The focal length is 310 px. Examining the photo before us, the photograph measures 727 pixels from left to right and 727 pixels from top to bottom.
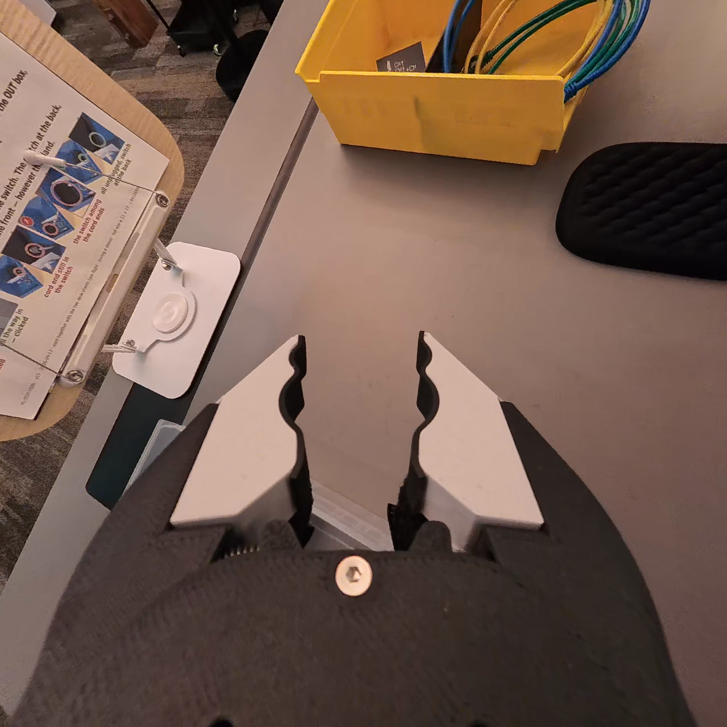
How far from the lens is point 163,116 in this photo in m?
1.851

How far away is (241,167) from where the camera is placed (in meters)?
0.492

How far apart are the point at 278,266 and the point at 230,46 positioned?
6.722 ft

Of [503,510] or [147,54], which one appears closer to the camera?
[503,510]

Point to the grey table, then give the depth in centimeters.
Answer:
[393,255], 37.5 centimeters

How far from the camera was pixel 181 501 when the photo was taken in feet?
0.215

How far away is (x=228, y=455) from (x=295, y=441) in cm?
1.6

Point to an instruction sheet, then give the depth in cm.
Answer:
(59, 236), 27.0 cm

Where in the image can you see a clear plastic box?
(342,519)

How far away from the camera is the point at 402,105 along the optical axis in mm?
333

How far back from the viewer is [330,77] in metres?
0.333

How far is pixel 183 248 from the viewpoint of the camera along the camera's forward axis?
0.482m

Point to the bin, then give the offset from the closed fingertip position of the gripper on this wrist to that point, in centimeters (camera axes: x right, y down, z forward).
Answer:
(432, 114), offset (7.5, -25.4, 17.5)

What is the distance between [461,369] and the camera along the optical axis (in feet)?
0.350

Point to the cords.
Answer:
(590, 47)

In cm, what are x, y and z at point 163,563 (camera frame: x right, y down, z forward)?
(-3.6, 3.6, 5.6)

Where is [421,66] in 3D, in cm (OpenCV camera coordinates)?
(7.3, -37.7, 38.8)

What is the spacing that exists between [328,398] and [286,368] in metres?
0.254

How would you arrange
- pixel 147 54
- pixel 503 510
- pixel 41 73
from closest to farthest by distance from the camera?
pixel 503 510 → pixel 41 73 → pixel 147 54

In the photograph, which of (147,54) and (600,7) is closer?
(600,7)

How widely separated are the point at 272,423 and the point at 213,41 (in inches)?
103.09

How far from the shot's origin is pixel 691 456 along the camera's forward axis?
25.1cm
